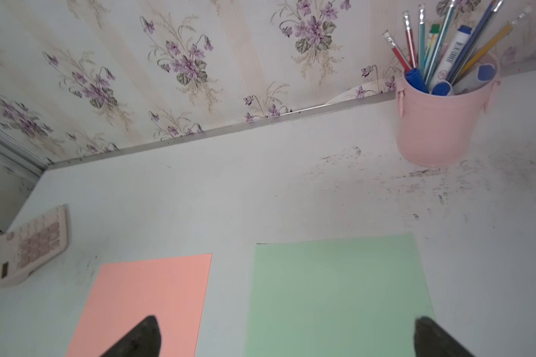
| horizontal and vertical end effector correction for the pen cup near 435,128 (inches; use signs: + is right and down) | (+7.3, -0.2) |
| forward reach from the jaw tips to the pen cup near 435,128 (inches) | 9.7 |
